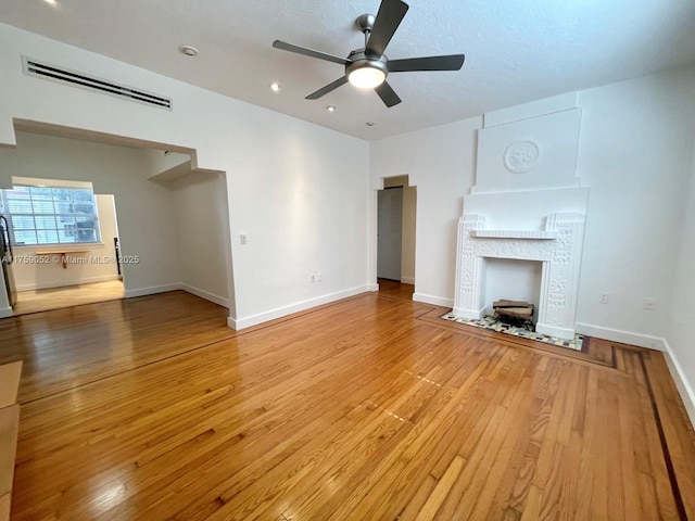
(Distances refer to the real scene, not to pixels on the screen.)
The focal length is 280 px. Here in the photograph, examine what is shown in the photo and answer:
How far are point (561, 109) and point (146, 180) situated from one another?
6909mm

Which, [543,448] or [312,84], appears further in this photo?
[312,84]

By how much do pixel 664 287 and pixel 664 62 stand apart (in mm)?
2153

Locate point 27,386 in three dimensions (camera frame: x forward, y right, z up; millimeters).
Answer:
(2379, -2760, -1092)

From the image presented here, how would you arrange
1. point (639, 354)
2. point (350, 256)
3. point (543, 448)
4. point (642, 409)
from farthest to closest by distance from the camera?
point (350, 256), point (639, 354), point (642, 409), point (543, 448)

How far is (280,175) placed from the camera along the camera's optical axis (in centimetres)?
388

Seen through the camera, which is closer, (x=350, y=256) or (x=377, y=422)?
(x=377, y=422)

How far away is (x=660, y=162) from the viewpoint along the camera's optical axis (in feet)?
9.13

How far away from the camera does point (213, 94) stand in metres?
3.13

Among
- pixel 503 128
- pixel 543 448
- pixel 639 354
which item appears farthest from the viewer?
pixel 503 128

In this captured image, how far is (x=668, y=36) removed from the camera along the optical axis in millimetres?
2172

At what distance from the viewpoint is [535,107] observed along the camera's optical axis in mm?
3352

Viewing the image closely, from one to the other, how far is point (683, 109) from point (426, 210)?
2765 millimetres

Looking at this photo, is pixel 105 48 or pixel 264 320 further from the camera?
pixel 264 320

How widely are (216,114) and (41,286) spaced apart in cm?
625

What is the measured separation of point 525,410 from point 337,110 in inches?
148

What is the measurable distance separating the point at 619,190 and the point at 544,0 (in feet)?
7.23

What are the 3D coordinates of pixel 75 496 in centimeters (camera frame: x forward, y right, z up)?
(141, -139, -121)

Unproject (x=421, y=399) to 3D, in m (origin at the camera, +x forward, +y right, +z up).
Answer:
(2.16, 0.58, -1.10)

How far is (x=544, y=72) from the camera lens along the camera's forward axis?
8.89 feet

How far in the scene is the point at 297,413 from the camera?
2031mm

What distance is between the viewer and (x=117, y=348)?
3.12 metres

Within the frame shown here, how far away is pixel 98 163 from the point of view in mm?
5008
